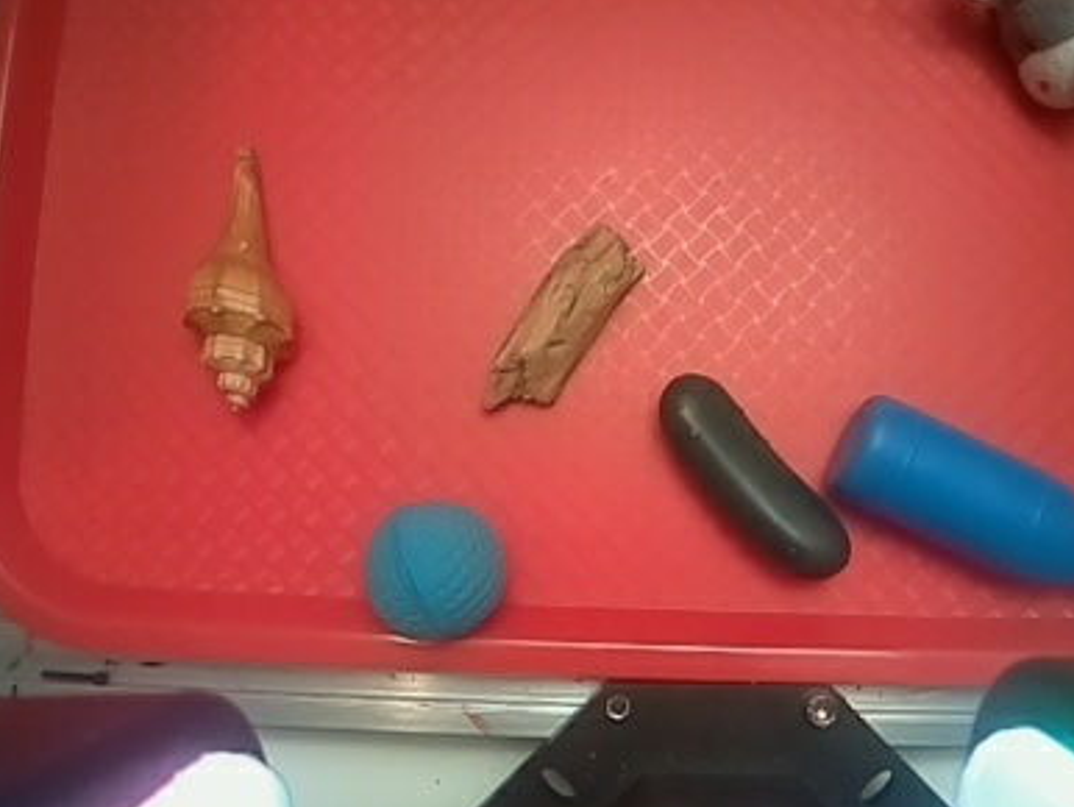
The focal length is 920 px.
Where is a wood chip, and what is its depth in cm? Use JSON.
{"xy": [563, 318], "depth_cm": 29.7}
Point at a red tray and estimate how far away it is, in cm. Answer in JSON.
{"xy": [54, 62], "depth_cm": 31.7}
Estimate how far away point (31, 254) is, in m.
0.31
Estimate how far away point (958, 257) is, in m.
0.31
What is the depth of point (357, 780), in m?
0.30
